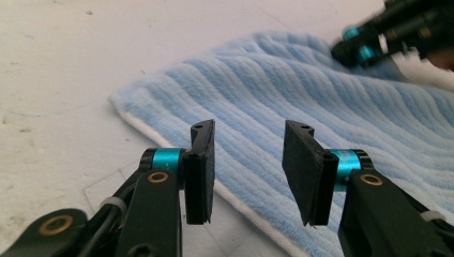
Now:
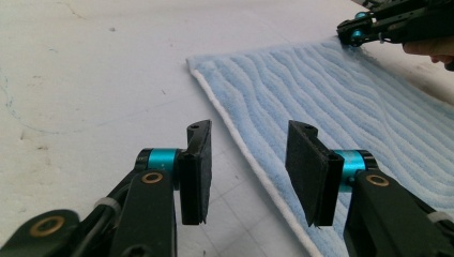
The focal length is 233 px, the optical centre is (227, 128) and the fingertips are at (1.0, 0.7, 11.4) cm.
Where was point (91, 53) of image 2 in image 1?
[69, 37]
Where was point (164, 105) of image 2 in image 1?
[144, 85]
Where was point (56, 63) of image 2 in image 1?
[33, 49]
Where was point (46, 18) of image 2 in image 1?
[20, 5]
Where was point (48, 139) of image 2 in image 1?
[30, 122]
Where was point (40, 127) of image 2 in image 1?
[21, 112]
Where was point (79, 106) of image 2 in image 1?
[59, 90]
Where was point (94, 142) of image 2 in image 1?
[76, 123]
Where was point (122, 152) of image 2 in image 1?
[104, 130]
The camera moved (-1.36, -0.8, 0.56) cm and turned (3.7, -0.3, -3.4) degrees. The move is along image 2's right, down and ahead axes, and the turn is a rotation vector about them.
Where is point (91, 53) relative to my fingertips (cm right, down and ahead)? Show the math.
In image 1: (69, 37)
Lens distortion: small, but the parallax is too slight for a reliable depth
Depth by eye ≈ 19.4 cm
Right of the camera ≈ -11.4 cm
Down from the camera ≈ -6.4 cm
Offset = (right, down, depth) − fingertips = (-11.4, -6.4, 19.4) − (1.0, 0.7, 11.4) = (-12.4, -7.1, 8.0) cm
Between the fingers? no
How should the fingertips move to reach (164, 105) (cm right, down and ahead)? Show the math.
In image 1: (144, 85)
Lens distortion: small
Without the rotation = (144, 85) rotated by (-3.7, 0.3, 3.4) degrees = (148, 96)
Disparity in x = 148 − 164 = -16 px
Pixels from centre = 148 − 227 = -79 px
Depth = (focal length × move right − pixels from centre × move ahead) / disparity = (233 × (-1.36) − (-79) × 0.56) / (-16) = (-316.88 − (-44.24)) / (-16) = -272.64 / (-16) = 17.0 cm
Right of the camera = (x − centre x) × depth / focal length = (164 − 227) × 17.0 / 233 = -4.6 cm
Down from the camera = (y − centre y) × depth / focal length = (105 − 128) × 17.0 / 233 = -1.7 cm
Offset = (right, down, depth) − fingertips = (-4.6, -1.7, 17.0) − (1.0, 0.7, 11.4) = (-5.6, -2.4, 5.6) cm
Between the fingers? no
